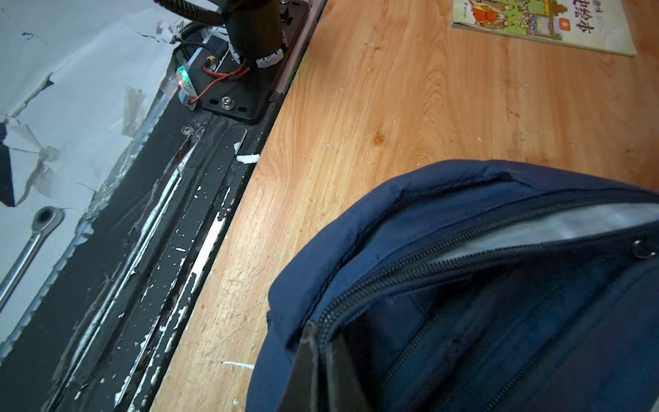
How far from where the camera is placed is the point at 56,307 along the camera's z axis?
19.0 centimetres

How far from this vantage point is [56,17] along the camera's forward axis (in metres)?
0.314

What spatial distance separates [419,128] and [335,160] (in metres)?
0.102

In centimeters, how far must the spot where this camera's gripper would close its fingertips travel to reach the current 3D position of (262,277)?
11.9

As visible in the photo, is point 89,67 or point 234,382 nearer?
point 234,382

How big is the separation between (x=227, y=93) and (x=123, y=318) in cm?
22.5

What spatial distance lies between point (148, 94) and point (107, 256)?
174 millimetres

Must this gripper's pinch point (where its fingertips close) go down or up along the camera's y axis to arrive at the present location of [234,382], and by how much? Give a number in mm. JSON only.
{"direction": "down", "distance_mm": 79}

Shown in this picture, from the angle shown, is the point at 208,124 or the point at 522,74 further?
the point at 522,74

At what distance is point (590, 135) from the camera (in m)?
0.257

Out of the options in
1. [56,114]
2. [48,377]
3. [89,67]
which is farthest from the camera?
[89,67]

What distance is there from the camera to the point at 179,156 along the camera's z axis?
0.794ft

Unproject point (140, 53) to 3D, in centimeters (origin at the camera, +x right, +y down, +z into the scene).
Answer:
(-22.9, -17.3, 29.2)

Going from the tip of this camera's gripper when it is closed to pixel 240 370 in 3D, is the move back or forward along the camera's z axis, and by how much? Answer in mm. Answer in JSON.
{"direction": "forward", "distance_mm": 83}

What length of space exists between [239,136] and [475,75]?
11.59 inches

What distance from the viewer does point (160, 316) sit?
191mm

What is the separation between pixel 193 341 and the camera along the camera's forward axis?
0.603 feet

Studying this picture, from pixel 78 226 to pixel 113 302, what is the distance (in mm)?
80

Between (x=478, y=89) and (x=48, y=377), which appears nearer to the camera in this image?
(x=48, y=377)

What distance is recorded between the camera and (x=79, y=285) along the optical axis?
196 millimetres

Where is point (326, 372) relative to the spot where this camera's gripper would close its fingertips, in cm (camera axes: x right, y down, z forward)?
(0.2, -0.2, -2.5)

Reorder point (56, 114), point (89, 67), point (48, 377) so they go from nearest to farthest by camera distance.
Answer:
point (48, 377)
point (56, 114)
point (89, 67)

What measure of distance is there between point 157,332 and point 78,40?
1.195 ft

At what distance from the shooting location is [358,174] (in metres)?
0.237

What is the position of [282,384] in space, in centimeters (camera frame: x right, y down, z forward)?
(-1.9, 8.4, 11.3)

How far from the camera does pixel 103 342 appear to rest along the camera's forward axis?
183 millimetres

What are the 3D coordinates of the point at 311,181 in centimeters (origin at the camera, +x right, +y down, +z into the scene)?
(-1.0, -1.7, 23.4)
